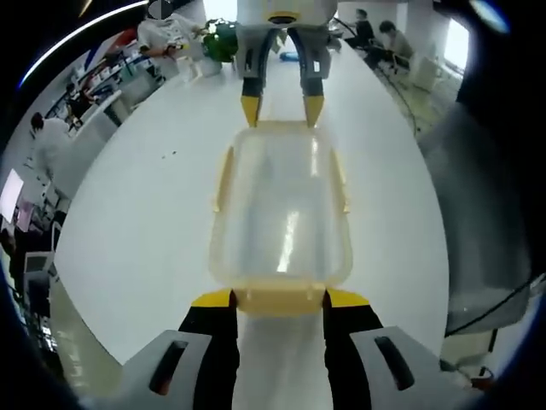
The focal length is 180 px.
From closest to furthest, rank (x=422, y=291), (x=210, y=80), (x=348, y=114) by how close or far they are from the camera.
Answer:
(x=422, y=291), (x=348, y=114), (x=210, y=80)

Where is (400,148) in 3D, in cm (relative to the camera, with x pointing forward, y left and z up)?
(32.1, -27.3, 12.7)

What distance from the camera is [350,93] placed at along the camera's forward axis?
449mm

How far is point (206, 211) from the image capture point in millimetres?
283

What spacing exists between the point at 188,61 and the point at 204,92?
0.340 m

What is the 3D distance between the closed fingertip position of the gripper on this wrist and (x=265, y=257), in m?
0.080

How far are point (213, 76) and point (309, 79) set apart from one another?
75.6 cm

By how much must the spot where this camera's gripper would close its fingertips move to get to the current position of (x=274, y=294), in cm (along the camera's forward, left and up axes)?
(-2.0, 0.0, -0.5)

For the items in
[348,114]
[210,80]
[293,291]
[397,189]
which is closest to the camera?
[293,291]

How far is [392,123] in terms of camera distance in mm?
367

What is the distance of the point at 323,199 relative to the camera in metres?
0.242

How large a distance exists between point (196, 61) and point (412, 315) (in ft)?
3.776

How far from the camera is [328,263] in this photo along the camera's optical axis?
196 mm

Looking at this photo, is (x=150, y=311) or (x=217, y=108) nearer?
(x=150, y=311)

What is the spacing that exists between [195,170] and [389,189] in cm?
36.8

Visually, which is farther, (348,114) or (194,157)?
(348,114)

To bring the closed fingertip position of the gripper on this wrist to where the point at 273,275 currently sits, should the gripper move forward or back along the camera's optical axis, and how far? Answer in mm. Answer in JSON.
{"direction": "forward", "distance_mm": 71}

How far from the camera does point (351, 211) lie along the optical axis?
261mm

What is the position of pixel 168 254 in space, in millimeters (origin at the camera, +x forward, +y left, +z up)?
(250, 179, -80)

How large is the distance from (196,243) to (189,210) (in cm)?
6.5

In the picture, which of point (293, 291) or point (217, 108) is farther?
point (217, 108)

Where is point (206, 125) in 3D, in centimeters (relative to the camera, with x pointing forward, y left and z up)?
(41.2, 18.7, 20.6)

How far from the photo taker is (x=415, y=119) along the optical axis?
1.564 meters

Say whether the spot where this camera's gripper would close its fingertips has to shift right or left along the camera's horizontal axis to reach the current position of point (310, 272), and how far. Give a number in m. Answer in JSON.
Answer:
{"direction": "right", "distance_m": 0.038}

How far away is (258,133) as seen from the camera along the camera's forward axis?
0.216 metres

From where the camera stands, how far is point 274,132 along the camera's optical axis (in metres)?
0.219

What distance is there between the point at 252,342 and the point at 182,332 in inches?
6.93
